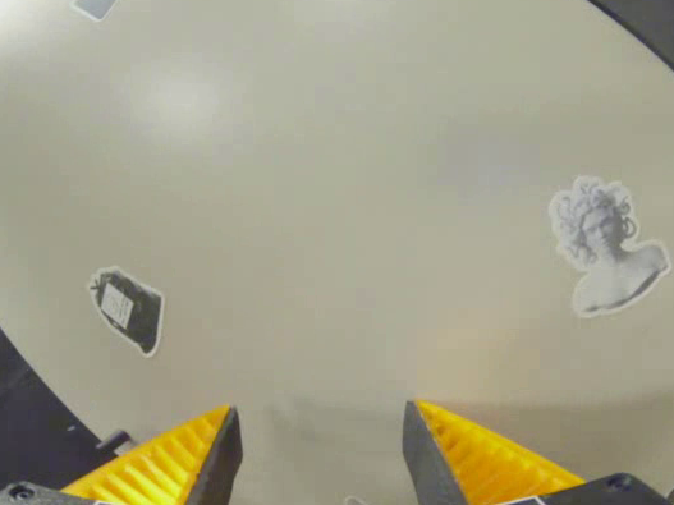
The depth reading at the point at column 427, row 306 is 113 mm.
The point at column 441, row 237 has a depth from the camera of 105 mm.
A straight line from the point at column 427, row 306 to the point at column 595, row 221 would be 53 mm long.
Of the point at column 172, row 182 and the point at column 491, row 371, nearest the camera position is the point at column 491, row 371.
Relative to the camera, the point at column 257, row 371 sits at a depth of 153 mm.
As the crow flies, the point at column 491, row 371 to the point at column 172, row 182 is 124 mm.
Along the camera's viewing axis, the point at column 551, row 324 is 100 mm out.
